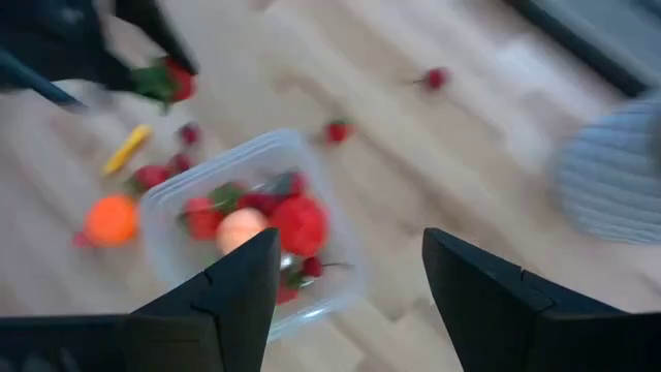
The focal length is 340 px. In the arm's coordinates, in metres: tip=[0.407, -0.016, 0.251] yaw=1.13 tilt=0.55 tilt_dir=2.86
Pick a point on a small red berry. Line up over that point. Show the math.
Small red berry: pixel (313, 268)
Where the gripper would land: (362, 247)
Error right in the image ≈ -0.049 m
Error up in the image ≈ -0.021 m
Image right, in the arm's axes = (cos(yaw), sin(yaw)) = (cos(1.13), sin(1.13)) = (0.427, 0.904)
Image up, in the arm's axes = (-sin(yaw), cos(yaw)) = (-0.904, 0.427)
Move = error right × image right + error up × image up = -0.049 × (0.427, 0.904) + (-0.021) × (-0.904, 0.427) = (-0.002, -0.053) m
Goal = tip + move = (0.407, -0.016) + (-0.002, -0.053) = (0.405, -0.069) m
Length of the move = √((-0.002)² + (-0.053)²) = 0.053 m
Lined up before the move (within 0.02 m)? 0.053 ≥ 0.02, so no
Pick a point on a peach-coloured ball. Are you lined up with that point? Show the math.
Peach-coloured ball: pixel (244, 222)
Where the gripper would land: (362, 247)
Error right in the image ≈ -0.111 m
Error up in the image ≈ 0.022 m
Image right, in the arm's axes = (cos(yaw), sin(yaw)) = (cos(1.13), sin(1.13)) = (0.427, 0.904)
Image up, in the arm's axes = (-sin(yaw), cos(yaw)) = (-0.904, 0.427)
Move = error right × image right + error up × image up = -0.111 × (0.427, 0.904) + 0.022 × (-0.904, 0.427) = (-0.067, -0.091) m
Goal = tip + move = (0.407, -0.016) + (-0.067, -0.091) = (0.340, -0.107) m
Length of the move = √((-0.067)² + (-0.091)²) = 0.113 m
Lined up (within 0.02 m)? 0.113 ≥ 0.02, so no
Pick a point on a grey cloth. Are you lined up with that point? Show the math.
Grey cloth: pixel (609, 161)
Where the gripper would land: (362, 247)
Error right in the image ≈ 0.205 m
Error up in the image ≈ 0.069 m
Image right, in the arm's axes = (cos(yaw), sin(yaw)) = (cos(1.13), sin(1.13)) = (0.427, 0.904)
Image up, in the arm's axes = (-sin(yaw), cos(yaw)) = (-0.904, 0.427)
Move = error right × image right + error up × image up = 0.205 × (0.427, 0.904) + 0.069 × (-0.904, 0.427) = (0.025, 0.215) m
Goal = tip + move = (0.407, -0.016) + (0.025, 0.215) = (0.432, 0.199) m
Length of the move = √(0.025² + 0.215²) = 0.216 m
Lined up (within 0.02 m)? 0.216 ≥ 0.02, so no
